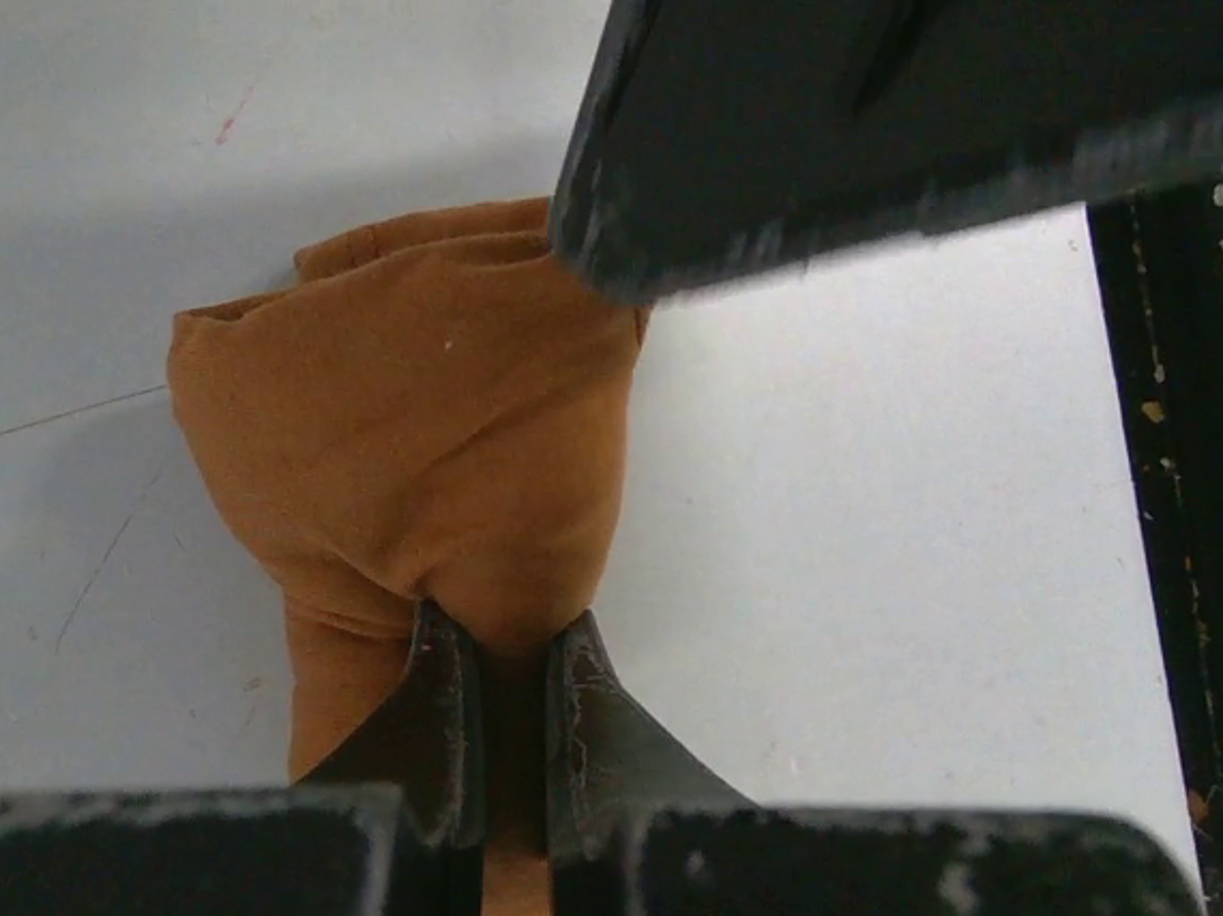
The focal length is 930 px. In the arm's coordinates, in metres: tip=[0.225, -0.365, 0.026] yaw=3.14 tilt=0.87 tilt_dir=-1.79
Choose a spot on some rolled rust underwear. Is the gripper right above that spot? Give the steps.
Rolled rust underwear: at (415, 440)
Spot straight below the gripper: (498, 616)
Offset right in the image: about -0.020 m
Offset up in the image: about 0.030 m
Image right, in the arm's axes = (cos(yaw), sin(yaw)) = (cos(3.14), sin(3.14)) = (-1.000, 0.002)
Image up, in the arm's axes = (-sin(yaw), cos(yaw)) = (-0.002, -1.000)
Move = offset right * image right + offset up * image up = -0.020 * (-1.000, 0.002) + 0.030 * (-0.002, -1.000) = (0.020, -0.030) m
Goal = tip + move = (0.225, -0.365) + (0.020, -0.030) = (0.245, -0.395) m
Distance to move = sqrt(0.020^2 + (-0.030)^2) = 0.036 m
Lined up (within 0.02 m)? 0.036 >= 0.02, so no
